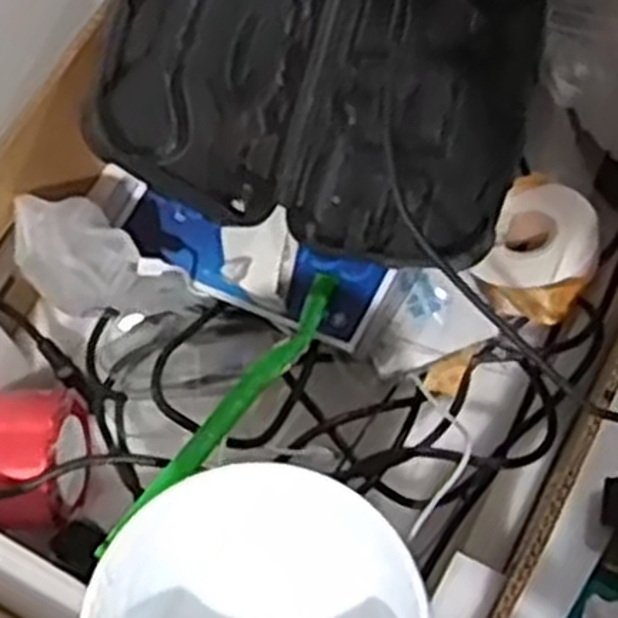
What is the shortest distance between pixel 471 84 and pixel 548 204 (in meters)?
0.100

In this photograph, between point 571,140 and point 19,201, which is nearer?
point 19,201

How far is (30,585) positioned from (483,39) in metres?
0.449

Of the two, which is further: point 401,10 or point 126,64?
point 401,10

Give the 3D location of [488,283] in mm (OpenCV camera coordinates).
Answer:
(121, -17, 700)

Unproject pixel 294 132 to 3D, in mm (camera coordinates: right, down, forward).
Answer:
(-9, -119, 711)

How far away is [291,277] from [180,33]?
17.2 centimetres

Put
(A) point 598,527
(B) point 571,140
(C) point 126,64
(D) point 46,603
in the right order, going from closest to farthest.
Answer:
(D) point 46,603, (C) point 126,64, (A) point 598,527, (B) point 571,140

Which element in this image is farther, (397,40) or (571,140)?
(571,140)

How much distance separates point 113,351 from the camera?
74.4cm

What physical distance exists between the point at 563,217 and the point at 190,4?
28.8 cm

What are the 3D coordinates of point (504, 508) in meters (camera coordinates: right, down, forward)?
(0.123, 0.126, 0.651)

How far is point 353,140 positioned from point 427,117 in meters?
0.057

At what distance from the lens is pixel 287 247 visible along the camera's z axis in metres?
0.694

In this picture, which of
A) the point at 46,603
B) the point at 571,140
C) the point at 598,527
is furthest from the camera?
the point at 571,140

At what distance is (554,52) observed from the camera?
0.802 metres

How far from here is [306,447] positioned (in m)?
0.672

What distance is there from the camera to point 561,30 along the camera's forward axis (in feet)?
2.607

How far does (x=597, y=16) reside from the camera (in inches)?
30.95

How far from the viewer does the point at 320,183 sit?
2.354 feet

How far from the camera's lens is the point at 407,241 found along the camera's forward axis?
661 mm

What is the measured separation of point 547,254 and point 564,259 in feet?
0.075

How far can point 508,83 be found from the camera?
0.692m
